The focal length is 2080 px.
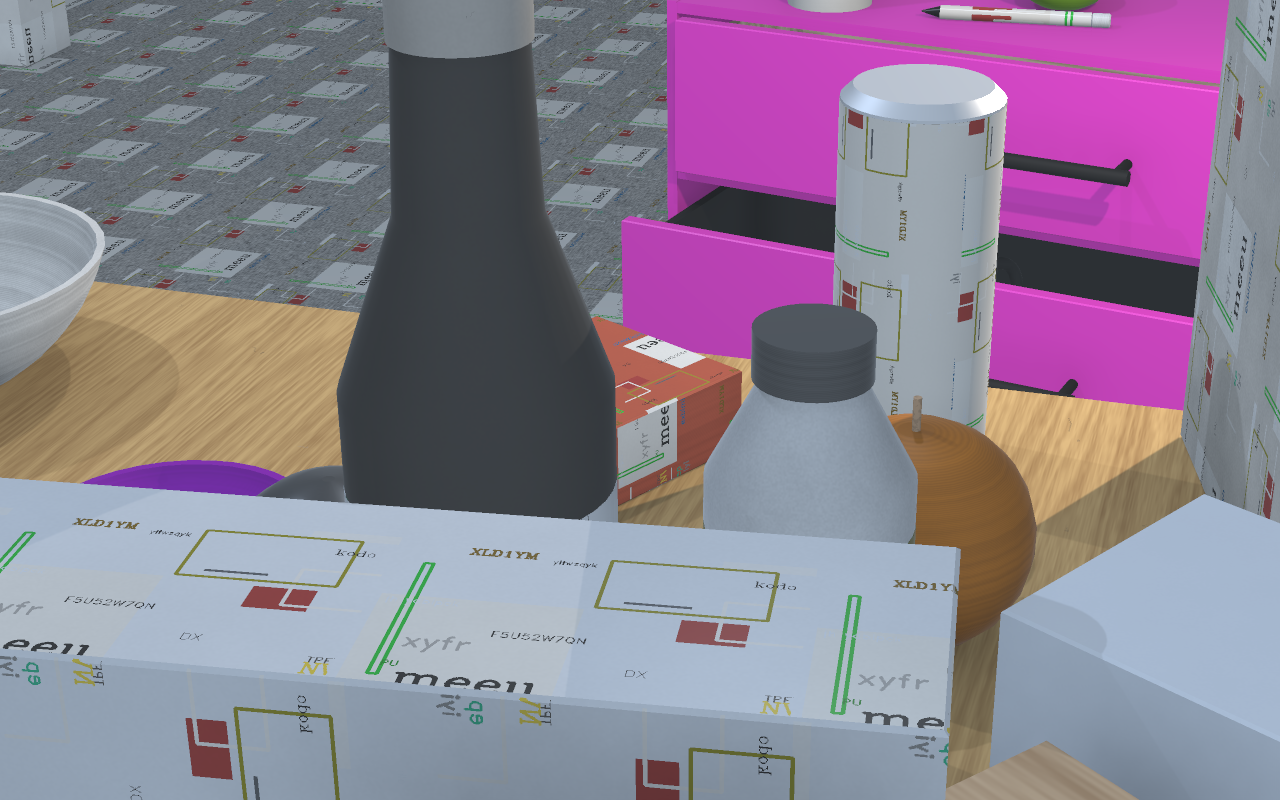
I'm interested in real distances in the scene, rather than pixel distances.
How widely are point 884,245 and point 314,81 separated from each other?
10.742 ft

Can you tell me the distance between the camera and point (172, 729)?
32.1cm

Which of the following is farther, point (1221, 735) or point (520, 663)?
point (1221, 735)

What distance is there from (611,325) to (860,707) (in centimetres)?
45.4

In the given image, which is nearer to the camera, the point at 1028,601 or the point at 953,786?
the point at 953,786

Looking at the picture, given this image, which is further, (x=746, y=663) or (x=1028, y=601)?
(x=1028, y=601)

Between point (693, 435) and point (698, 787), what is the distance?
0.40m

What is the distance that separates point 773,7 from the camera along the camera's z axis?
158.9 centimetres

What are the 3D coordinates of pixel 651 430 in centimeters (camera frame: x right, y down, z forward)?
(0.4, 1.0, 68.8)

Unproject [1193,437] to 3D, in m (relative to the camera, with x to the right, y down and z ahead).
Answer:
(0.189, 0.013, 0.710)

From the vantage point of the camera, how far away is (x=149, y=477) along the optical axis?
67.5 centimetres

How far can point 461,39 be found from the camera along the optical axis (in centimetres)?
40.0

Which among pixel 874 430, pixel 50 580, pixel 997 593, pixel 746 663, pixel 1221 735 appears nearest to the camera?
pixel 746 663

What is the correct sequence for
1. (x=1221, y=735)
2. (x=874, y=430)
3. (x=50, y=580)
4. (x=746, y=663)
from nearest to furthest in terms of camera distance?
(x=746, y=663) → (x=50, y=580) → (x=1221, y=735) → (x=874, y=430)

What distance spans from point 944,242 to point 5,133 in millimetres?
3157

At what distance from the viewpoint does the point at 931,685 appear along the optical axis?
1.014 feet

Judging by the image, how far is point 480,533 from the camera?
35.3 cm

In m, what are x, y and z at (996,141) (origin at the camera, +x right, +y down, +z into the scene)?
(0.112, -0.081, 0.652)

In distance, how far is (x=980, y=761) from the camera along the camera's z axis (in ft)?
1.82

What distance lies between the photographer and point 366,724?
314mm

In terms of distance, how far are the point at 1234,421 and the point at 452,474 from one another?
0.32 metres

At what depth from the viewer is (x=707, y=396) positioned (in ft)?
2.31

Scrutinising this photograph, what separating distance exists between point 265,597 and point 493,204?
11.2 cm
